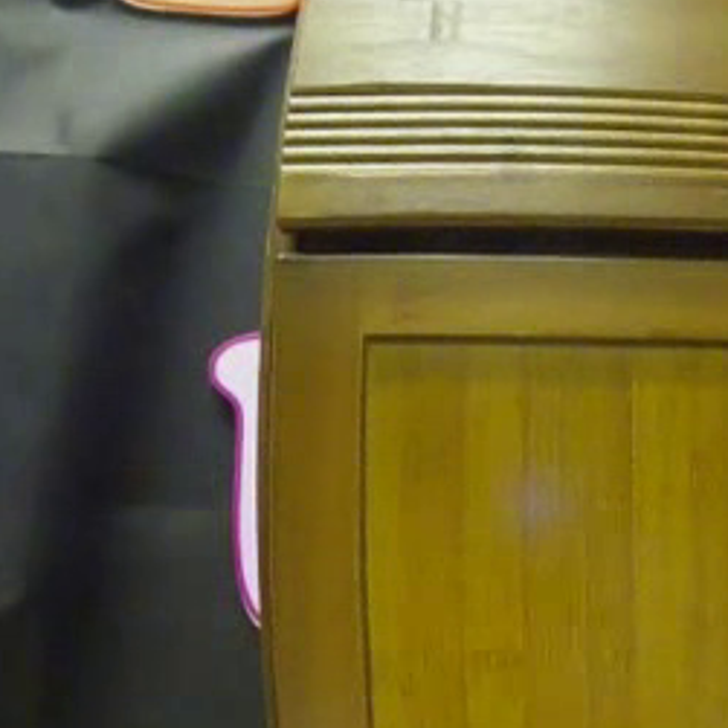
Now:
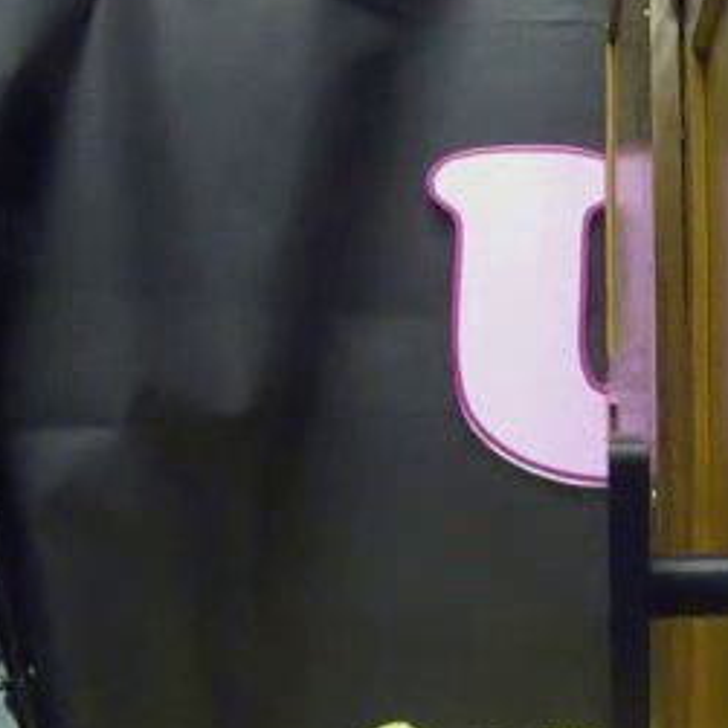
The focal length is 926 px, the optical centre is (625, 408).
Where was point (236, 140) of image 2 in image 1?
[3, 323]
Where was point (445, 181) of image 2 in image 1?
[225, 364]
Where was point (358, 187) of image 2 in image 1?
[136, 370]
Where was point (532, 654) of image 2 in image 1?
out of view
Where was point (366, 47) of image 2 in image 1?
[143, 219]
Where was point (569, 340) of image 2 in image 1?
hidden
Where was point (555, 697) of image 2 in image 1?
out of view
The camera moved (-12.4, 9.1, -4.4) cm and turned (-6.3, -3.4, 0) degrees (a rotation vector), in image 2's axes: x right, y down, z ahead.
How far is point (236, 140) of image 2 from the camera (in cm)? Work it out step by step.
Match in image 1: (3, 323)
Lens distortion: too large to triangulate
Estimated depth ≈ 60.5 cm
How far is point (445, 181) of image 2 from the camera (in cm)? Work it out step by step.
Match in image 1: (225, 364)
Lens distortion: too large to triangulate
Estimated depth ≈ 70.4 cm
